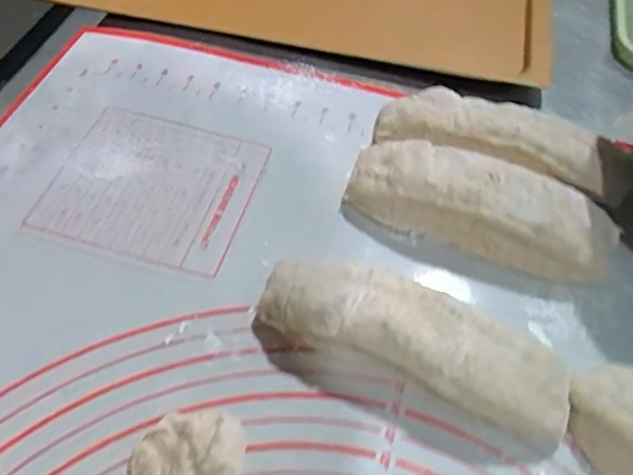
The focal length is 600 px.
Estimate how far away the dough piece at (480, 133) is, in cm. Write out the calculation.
Opposite edges: (380, 109), (601, 164)
True size ≈ 14.6 cm
Apparent size = sqrt((601 - 380)^2 + (164 - 109)^2) = 228 px
Depth = focal length * true size / apparent size = 600 * 14.6 / 228 = 38.4 cm
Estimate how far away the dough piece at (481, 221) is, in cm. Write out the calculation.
Opposite edges: (354, 164), (609, 249)
True size ≈ 15.9 cm
Apparent size = sqrt((609 - 354)^2 + (249 - 164)^2) = 269 px
Depth = focal length * true size / apparent size = 600 * 15.9 / 269 = 35.5 cm
